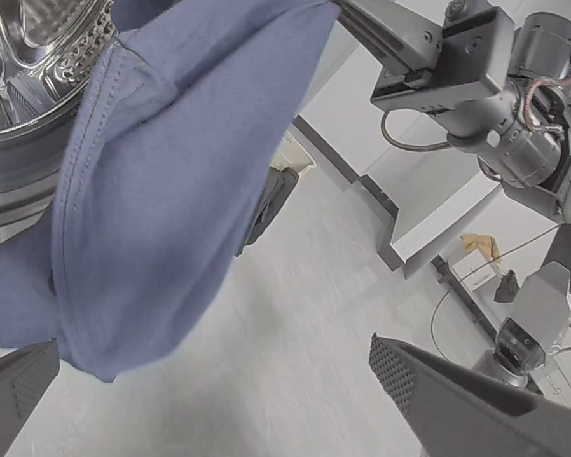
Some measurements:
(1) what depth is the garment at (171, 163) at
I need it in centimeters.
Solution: 13.4 cm
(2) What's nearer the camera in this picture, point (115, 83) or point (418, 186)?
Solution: Point (115, 83)
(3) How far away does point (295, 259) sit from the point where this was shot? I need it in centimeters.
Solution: 129.6 cm
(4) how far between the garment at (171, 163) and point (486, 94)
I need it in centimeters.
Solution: 16.2 cm
